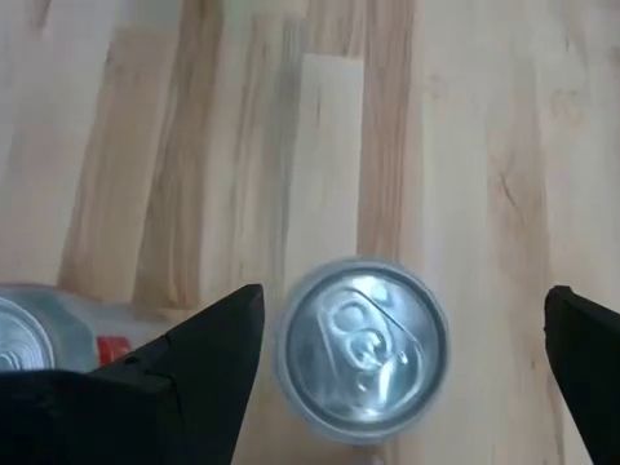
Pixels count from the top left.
* **the silver can @ (364, 331) alignment move from the gripper axis (centimeters; count right and down as positive):** [-1.1, 1.5]
* **end effector to the silver can @ (364, 331) axial (centimeters):** 1.0
